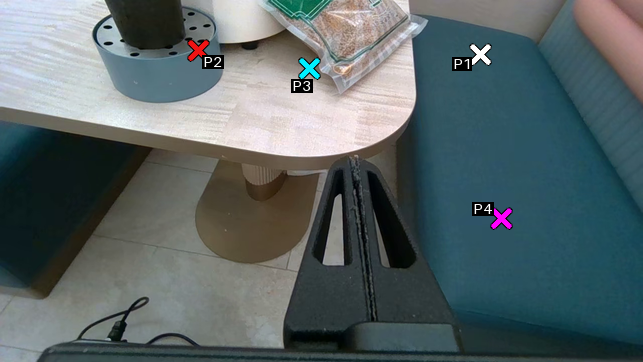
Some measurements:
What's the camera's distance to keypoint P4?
68 cm
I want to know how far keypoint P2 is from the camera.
32 cm
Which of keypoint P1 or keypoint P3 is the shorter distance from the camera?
keypoint P3
